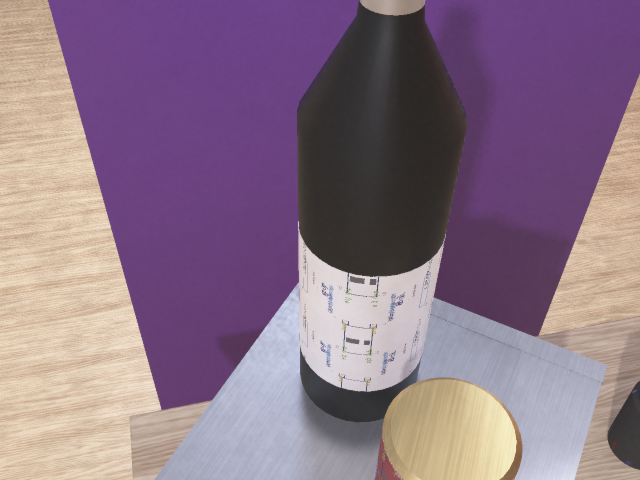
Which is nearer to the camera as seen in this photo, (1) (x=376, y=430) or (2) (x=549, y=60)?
(1) (x=376, y=430)

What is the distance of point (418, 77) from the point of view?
1.060 feet

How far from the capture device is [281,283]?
1157 mm

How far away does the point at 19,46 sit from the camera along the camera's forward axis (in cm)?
272.5

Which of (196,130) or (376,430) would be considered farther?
(196,130)

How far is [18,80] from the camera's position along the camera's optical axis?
255.8 cm

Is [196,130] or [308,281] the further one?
[196,130]

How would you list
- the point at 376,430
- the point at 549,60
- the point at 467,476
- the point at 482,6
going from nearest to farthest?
the point at 467,476, the point at 376,430, the point at 482,6, the point at 549,60

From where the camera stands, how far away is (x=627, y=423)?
0.716 metres

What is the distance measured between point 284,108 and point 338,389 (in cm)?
52.2

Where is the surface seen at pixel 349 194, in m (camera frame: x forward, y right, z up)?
(0.349, 0.015, 0.023)

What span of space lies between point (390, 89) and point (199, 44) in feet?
1.822

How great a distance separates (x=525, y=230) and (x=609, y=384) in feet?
1.421

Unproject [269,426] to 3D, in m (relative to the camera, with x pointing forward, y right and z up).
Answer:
(0.495, -0.036, -0.131)

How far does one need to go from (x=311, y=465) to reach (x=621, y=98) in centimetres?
81.5

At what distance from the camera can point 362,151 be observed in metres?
0.332

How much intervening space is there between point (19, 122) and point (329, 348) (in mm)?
2236

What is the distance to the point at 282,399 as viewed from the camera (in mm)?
510

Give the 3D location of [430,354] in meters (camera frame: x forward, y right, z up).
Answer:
(0.540, 0.085, -0.088)

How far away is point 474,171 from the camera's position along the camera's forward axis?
3.544 ft

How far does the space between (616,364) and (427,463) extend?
0.568m

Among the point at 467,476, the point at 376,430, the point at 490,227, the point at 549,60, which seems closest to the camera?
the point at 467,476

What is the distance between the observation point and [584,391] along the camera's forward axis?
1.700 ft
